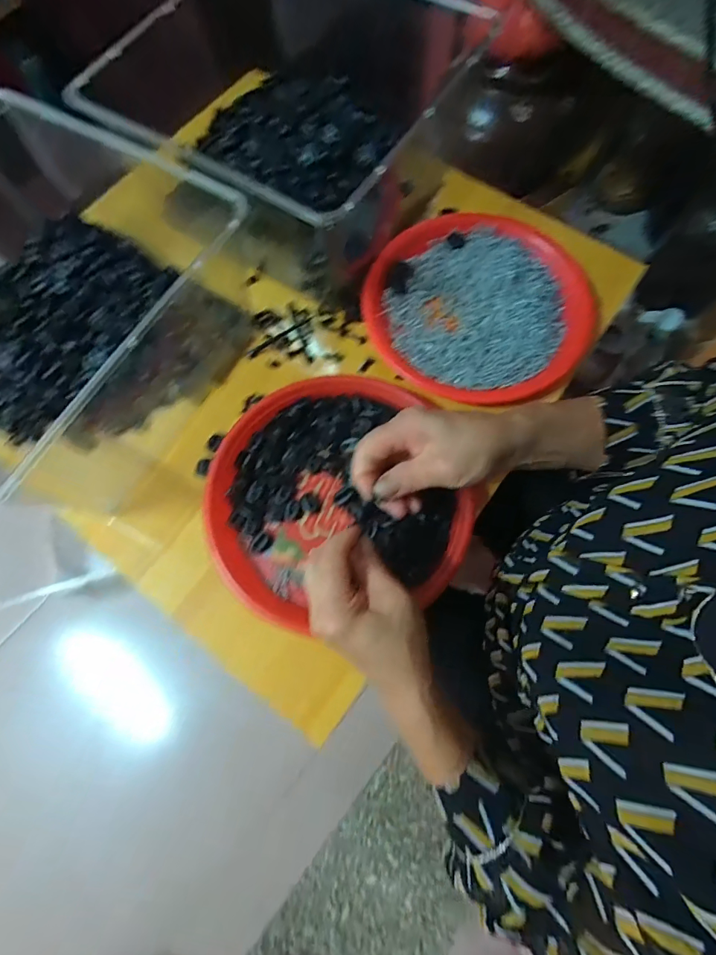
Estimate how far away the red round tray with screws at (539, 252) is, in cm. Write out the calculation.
Edge pixels: (359, 307), (598, 307)
Real span ≈ 25.3 cm
Span in the image = 598 − 359 = 239 px
Focal length ≈ 440 px
Distance = focal length × real span ÷ span in the image = 440 × 25.3 ÷ 239 = 46.6 cm
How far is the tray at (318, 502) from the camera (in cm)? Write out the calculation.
Edge pixels: (202, 504), (482, 504)
Real span ≈ 25.5 cm
Span in the image = 482 − 202 = 280 px
Distance = focal length × real span ÷ span in the image = 440 × 25.5 ÷ 280 = 40.1 cm
